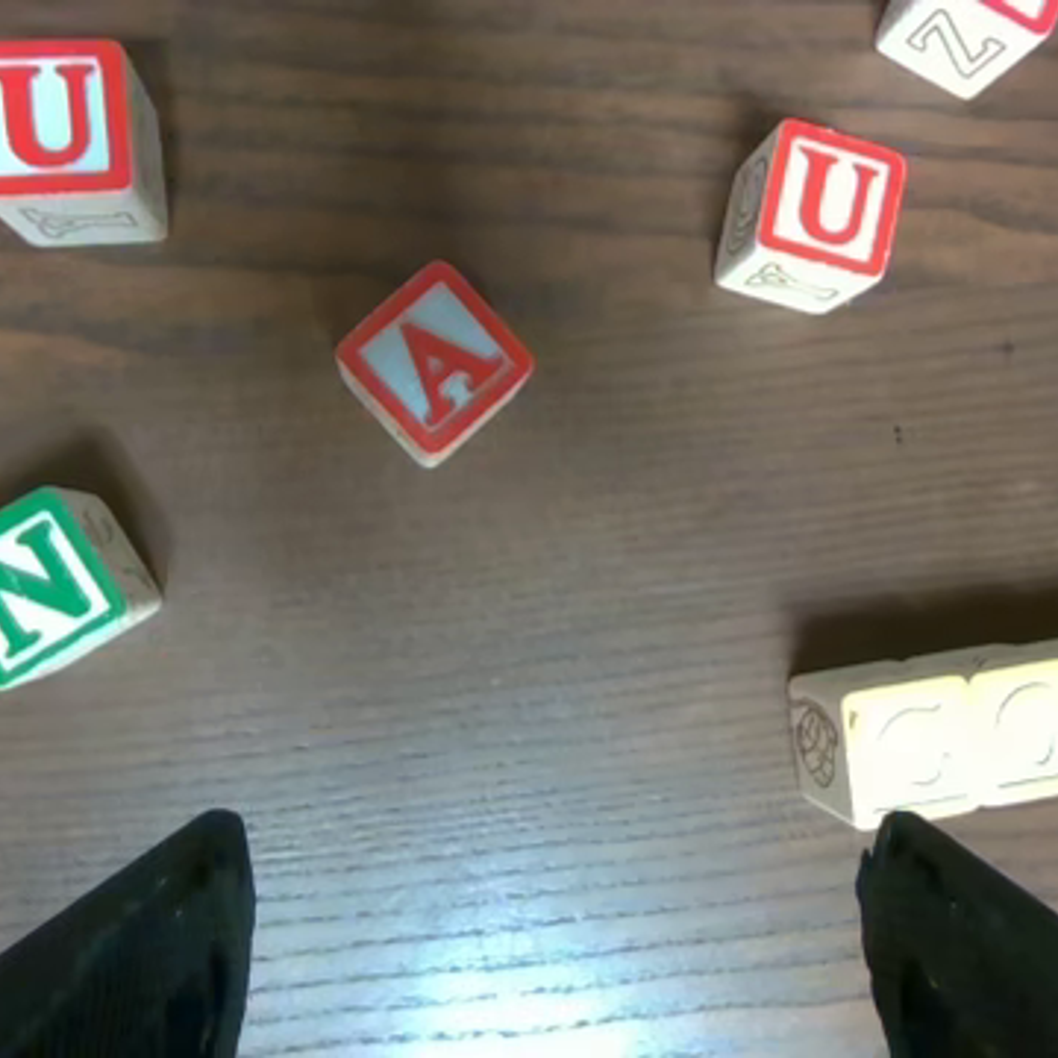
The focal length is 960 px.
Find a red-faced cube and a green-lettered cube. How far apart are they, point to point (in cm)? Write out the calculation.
Red-faced cube: pixel (436, 362), depth ~ 19.2 cm
Green-lettered cube: pixel (36, 583), depth ~ 17.9 cm
Difference across the image ~ 8.6 cm
Depth difference = 19.2 - 17.9 = 1.3 cm
Total distance = sqrt(difference across the image**2 + depth difference**2) = sqrt(8.6**2 + 1.3**2) = 8.7 cm
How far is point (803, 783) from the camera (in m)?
0.231
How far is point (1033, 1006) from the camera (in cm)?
6.1
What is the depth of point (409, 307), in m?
0.191
